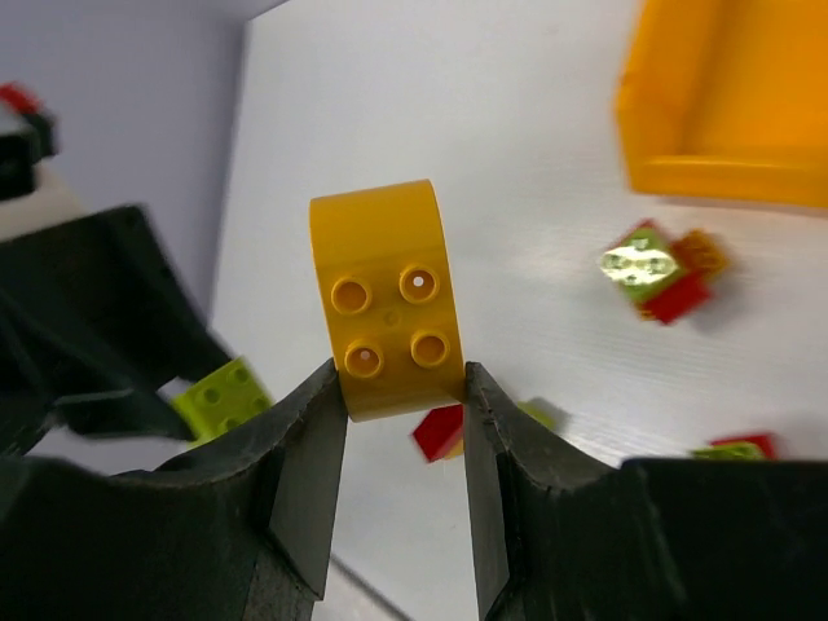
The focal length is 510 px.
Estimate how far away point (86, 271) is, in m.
0.252
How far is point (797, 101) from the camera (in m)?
0.295
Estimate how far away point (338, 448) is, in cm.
12.6
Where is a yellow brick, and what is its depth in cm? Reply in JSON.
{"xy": [384, 298], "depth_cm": 12.7}
